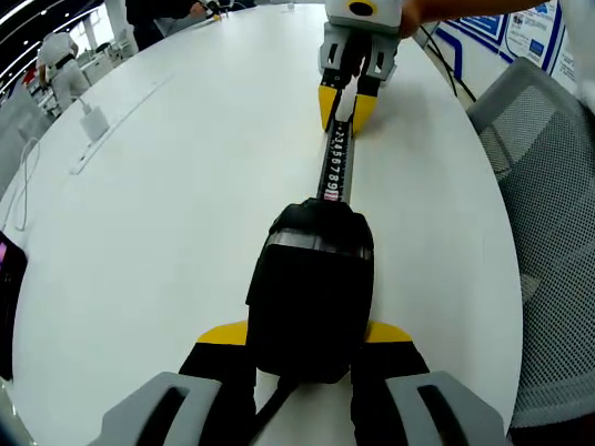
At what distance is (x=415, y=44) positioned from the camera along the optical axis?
49.5cm

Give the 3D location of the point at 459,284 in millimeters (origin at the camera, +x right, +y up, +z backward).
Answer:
(125, -50, -148)

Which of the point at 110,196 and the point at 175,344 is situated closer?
the point at 175,344

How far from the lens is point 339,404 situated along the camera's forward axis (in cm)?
11.3

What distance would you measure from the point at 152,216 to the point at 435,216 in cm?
26.0

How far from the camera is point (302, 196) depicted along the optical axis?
7.77 inches

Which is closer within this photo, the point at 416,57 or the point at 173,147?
the point at 173,147

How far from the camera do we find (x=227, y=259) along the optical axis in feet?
0.559

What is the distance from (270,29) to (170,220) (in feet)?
2.419

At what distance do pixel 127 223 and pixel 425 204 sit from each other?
0.944 ft

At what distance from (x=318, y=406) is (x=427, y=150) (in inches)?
10.43

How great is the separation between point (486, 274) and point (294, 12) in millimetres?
1276

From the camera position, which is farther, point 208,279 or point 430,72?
point 430,72

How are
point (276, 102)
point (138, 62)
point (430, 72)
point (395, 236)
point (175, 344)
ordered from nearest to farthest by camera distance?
point (175, 344) → point (395, 236) → point (276, 102) → point (430, 72) → point (138, 62)

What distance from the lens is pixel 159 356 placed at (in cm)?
13.0

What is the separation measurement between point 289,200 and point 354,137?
0.110 metres

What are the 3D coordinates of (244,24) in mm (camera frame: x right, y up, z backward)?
(-227, 786, -672)

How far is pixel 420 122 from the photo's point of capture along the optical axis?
25.6 cm

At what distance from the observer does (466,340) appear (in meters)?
0.124

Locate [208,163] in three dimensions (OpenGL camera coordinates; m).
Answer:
(-0.093, 0.061, -0.226)

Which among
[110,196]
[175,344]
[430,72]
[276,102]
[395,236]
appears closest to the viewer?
[175,344]

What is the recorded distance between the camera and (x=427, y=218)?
0.593 feet

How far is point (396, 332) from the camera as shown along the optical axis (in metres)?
0.090
